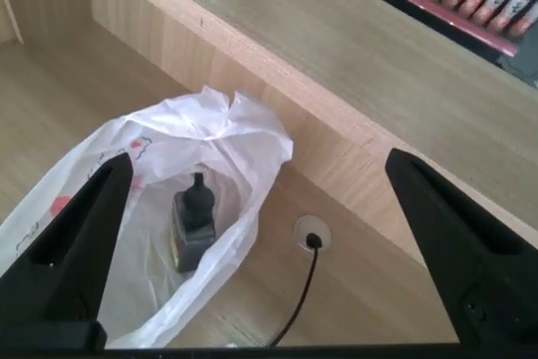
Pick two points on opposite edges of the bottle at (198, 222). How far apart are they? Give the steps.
Real size ≈ 4.2 cm
Edge pixels: (172, 222), (213, 222)
Size in the image = 213 − 172 = 41 px
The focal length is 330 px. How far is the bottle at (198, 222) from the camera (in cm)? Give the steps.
Depth = focal length × real size ÷ size in the image = 330 × 4.2 ÷ 41 = 33.8 cm
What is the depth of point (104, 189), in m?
0.10
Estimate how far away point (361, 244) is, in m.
0.48
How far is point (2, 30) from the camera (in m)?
0.53
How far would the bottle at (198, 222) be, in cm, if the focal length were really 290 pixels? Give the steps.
Depth = focal length × real size ÷ size in the image = 290 × 4.2 ÷ 41 = 29.7 cm
